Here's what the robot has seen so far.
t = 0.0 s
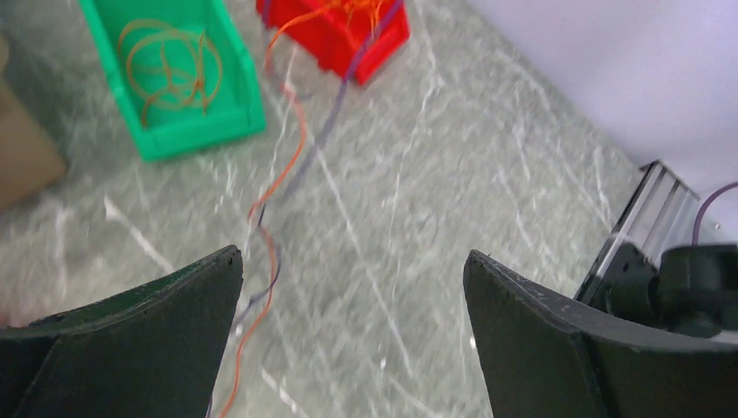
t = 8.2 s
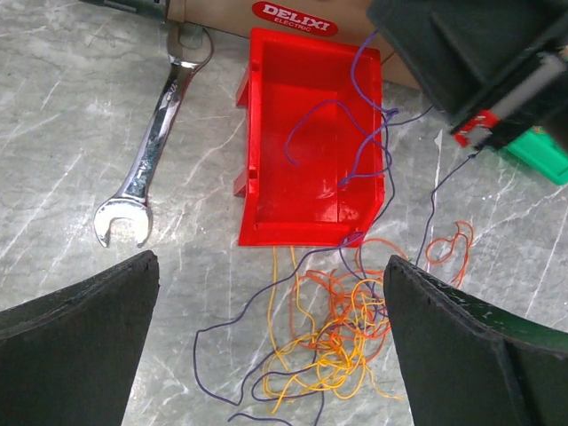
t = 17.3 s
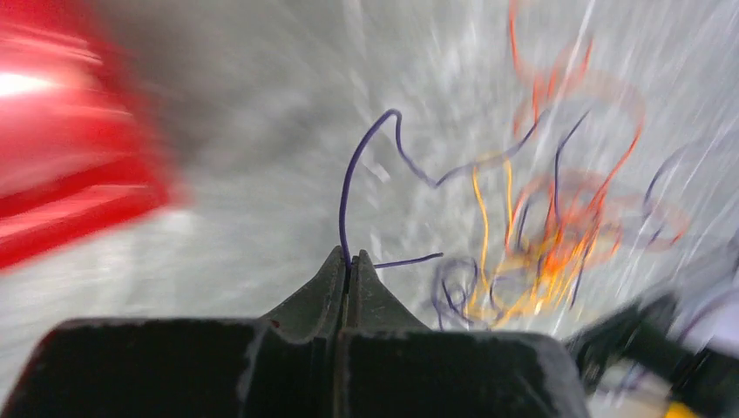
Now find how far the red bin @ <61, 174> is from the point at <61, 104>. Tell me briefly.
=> 3.0 cm
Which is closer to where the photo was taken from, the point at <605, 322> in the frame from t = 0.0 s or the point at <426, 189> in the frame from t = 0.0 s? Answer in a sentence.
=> The closer one is the point at <605, 322> in the frame from t = 0.0 s.
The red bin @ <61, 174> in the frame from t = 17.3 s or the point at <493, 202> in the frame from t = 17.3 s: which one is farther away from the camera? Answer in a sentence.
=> That would be the point at <493, 202> in the frame from t = 17.3 s.
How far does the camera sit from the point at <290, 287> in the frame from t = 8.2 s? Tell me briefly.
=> Maybe 38.5 cm.
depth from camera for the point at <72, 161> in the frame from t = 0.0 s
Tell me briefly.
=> Roughly 35.2 cm from the viewpoint.
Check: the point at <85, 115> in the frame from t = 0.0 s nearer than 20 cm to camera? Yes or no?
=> No.
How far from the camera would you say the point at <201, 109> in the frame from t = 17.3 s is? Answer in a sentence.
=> The camera is 18.0 cm from the point at <201, 109> in the frame from t = 17.3 s.
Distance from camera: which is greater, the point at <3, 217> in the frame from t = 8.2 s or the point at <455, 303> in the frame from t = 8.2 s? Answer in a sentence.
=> The farther one is the point at <3, 217> in the frame from t = 8.2 s.
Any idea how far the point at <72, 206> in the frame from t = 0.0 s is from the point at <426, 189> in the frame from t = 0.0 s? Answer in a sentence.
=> I'd say 36.3 cm.
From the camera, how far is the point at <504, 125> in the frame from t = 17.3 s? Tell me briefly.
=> Close to 27.1 cm.
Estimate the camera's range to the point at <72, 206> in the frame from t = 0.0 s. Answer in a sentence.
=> It's 33.8 cm away.
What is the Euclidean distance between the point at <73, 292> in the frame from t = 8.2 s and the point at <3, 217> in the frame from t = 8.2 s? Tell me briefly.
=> Roughly 28.6 cm.
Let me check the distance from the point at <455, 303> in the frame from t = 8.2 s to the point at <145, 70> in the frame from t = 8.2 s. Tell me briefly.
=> Roughly 35.9 cm in a straight line.
